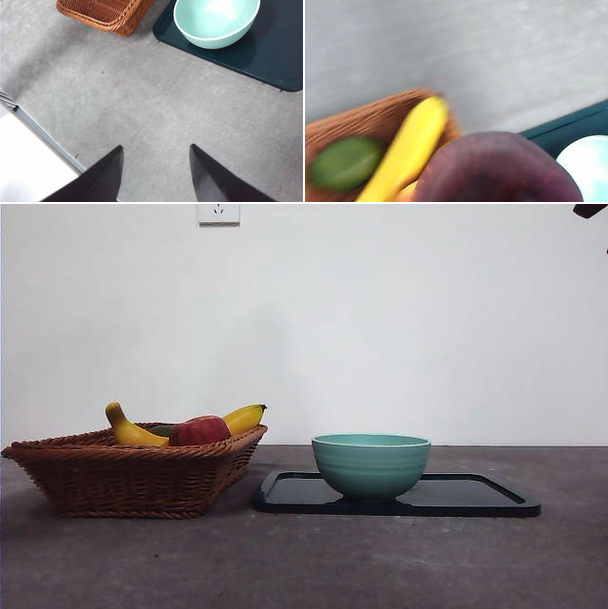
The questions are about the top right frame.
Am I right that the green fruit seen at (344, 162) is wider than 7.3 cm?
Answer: nope
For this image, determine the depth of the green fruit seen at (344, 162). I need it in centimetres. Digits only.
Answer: 41.3
